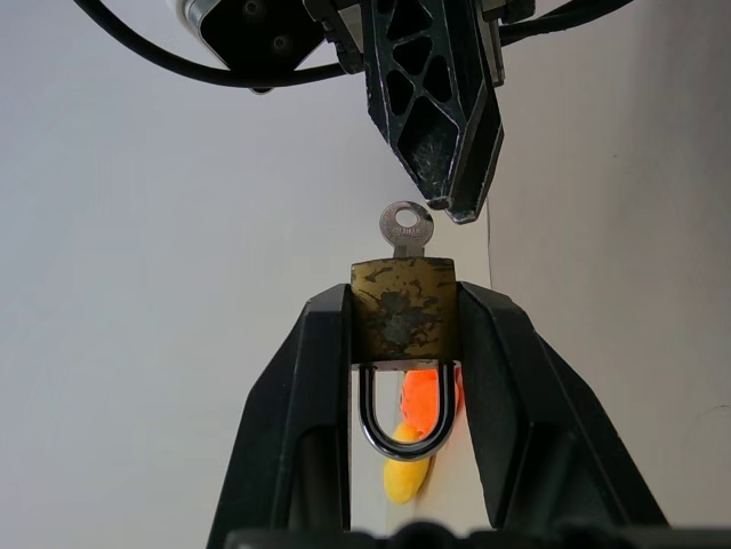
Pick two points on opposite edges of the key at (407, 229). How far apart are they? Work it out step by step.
Real span ≈ 1.2 cm
Edge pixels: (380, 229), (433, 229)
Apparent span = 433 - 380 = 53 px
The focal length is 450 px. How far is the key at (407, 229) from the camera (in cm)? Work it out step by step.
Distance from the camera = focal length × real span / apparent span = 450 × 1.2 / 53 = 10.2 cm
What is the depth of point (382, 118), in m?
0.094
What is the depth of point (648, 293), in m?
0.190
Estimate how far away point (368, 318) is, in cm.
9.1
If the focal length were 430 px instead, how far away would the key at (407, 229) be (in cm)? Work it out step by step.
Distance from the camera = focal length × real span / apparent span = 430 × 1.2 / 53 = 9.7 cm
